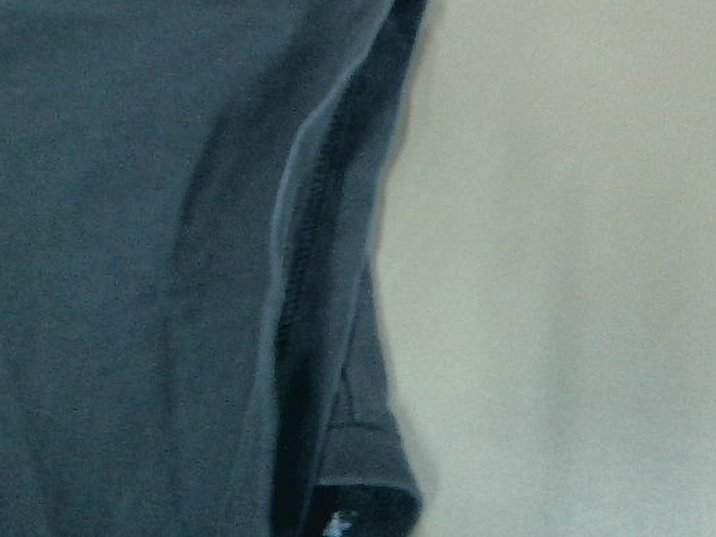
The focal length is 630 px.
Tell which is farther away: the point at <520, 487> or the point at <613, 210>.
The farther one is the point at <613, 210>.

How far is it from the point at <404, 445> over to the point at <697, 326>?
Looks like 0.114 meters.

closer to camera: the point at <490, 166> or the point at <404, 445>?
The nearer one is the point at <404, 445>.

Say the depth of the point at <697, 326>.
Estimated at 0.221 meters.

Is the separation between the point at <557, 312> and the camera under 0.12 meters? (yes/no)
no

